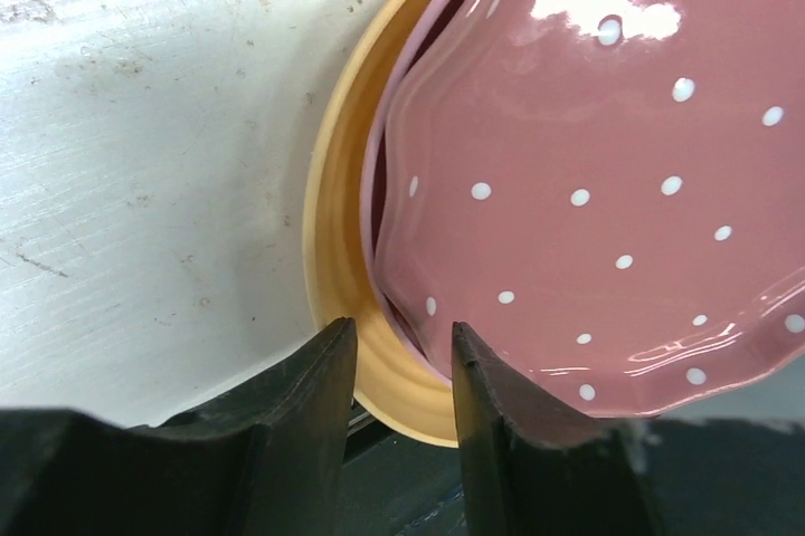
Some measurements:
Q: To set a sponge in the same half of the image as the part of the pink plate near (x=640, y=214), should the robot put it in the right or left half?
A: right
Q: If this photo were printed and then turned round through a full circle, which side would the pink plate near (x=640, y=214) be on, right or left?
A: right
